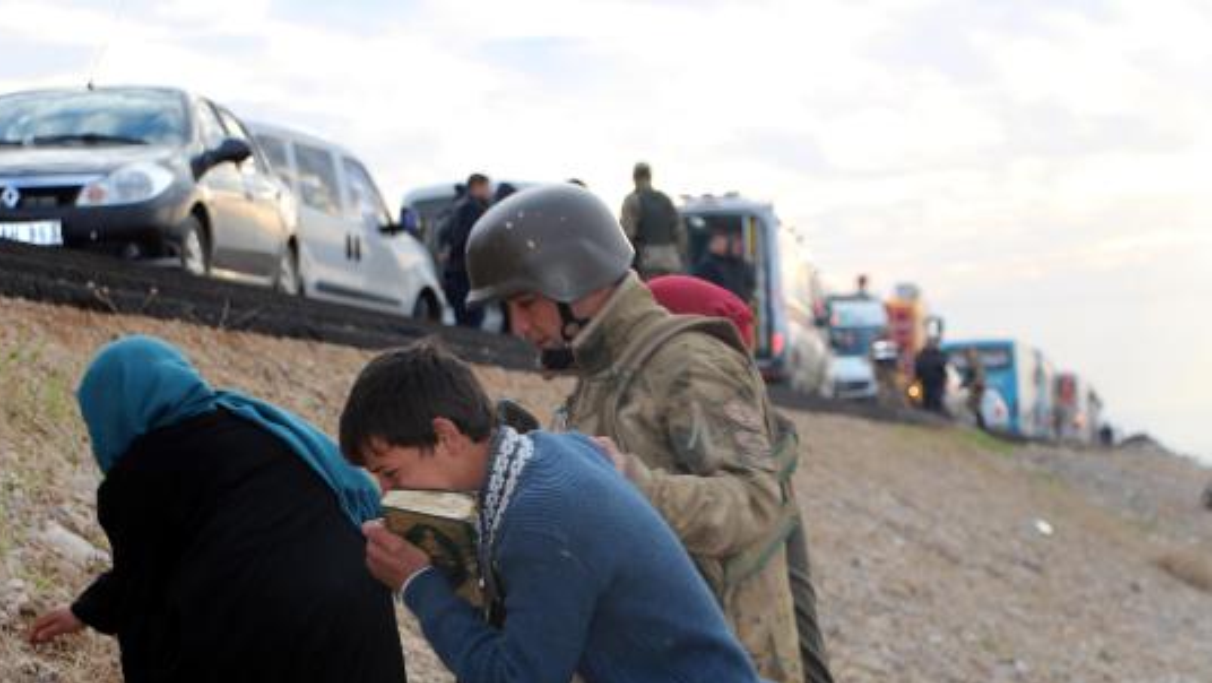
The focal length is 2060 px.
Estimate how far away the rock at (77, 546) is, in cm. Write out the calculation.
Endpoints: (44, 524), (107, 560)
Actual size: about 24.5 cm
Apparent size = sqrt((107 - 44)^2 + (560 - 524)^2) = 73 px
Depth = focal length * actual size / apparent size = 2060 * 24.5 / 73 = 691.4 cm
